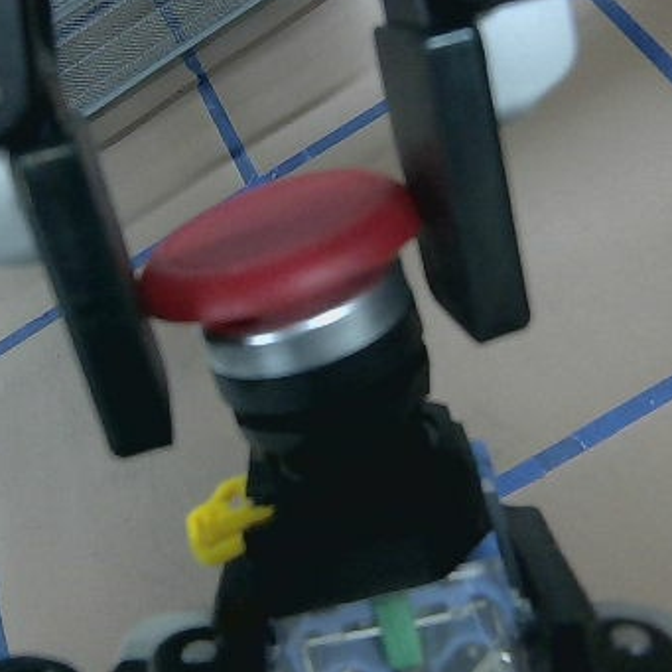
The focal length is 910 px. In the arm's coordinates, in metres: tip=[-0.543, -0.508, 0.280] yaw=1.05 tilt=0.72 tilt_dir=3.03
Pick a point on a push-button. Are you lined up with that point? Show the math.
Push-button: at (278, 245)
Going straight down, the gripper lands at: (385, 565)
Offset right in the picture: about 0.008 m, ignoring height (the point only appears left of the landing spot because of the viewpoint)
Offset up in the picture: about 0.026 m
Picture right, in the arm's axes = (cos(yaw), sin(yaw)) = (cos(1.05), sin(1.05)) = (0.498, 0.867)
Picture up, in the arm's axes = (-sin(yaw), cos(yaw)) = (-0.867, 0.498)
Move = offset right * picture right + offset up * picture up = 0.008 * (0.498, 0.867) + 0.026 * (-0.867, 0.498) = (-0.019, 0.020) m
Target = tip + move = (-0.543, -0.508) + (-0.019, 0.020) = (-0.562, -0.488) m
Distance to move = sqrt((-0.019)^2 + 0.020^2) = 0.028 m
Lined up (within 0.02 m)? 0.028 >= 0.02, so no
